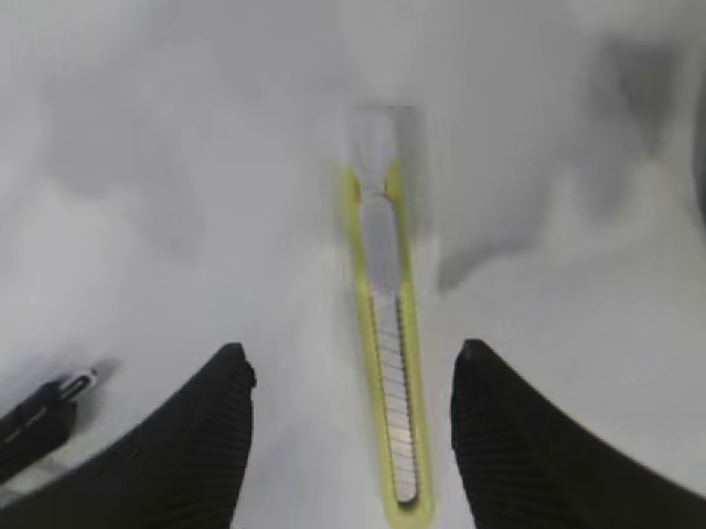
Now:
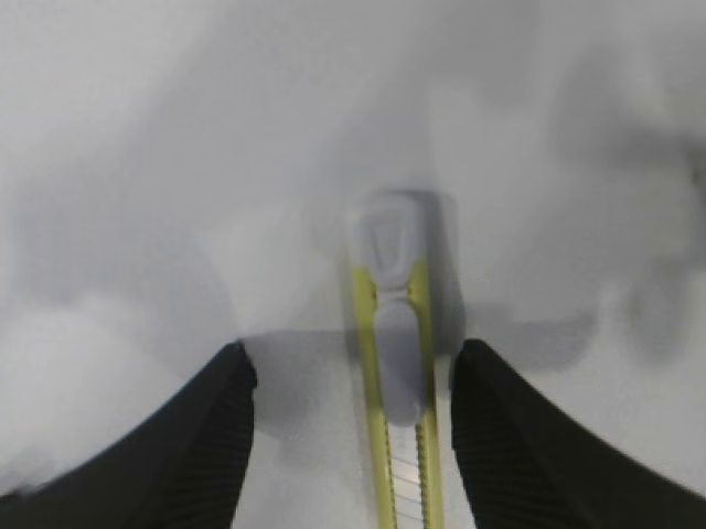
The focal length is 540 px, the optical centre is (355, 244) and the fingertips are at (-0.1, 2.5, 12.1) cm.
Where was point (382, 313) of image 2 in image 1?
[364, 206]
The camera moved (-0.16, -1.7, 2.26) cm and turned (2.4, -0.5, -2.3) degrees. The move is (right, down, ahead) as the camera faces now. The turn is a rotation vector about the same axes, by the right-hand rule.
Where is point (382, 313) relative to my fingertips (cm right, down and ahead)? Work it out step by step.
Same point in image 1: (364, 206)
Lens distortion: small
Without the rotation = (364, 206) rotated by (-2.4, 0.5, 2.3) degrees = (370, 229)
Shift in y = 229 - 313 = -84 px
Pixels from centre = 229 - 244 = -15 px
Depth = (focal length * move down - pixels from centre * move ahead) / shift = (540 * (-1.7) - (-15) * 2.26) / (-84) = (-918 - (-33.9)) / (-84) = -884.1 / (-84) = 10.5 cm
Right of the camera = (x - centre x) * depth / focal length = (382 - 355) * 10.5 / 540 = 0.5 cm
Down from the camera = (y - centre y) * depth / focal length = (313 - 244) * 10.5 / 540 = 1.3 cm
From the fingertips = (right, down, depth) - fingertips = (0.5, 1.3, 10.5) - (-0.1, 2.5, 12.1) = (0.6, -1.2, -1.6) cm
Between the fingers? maybe
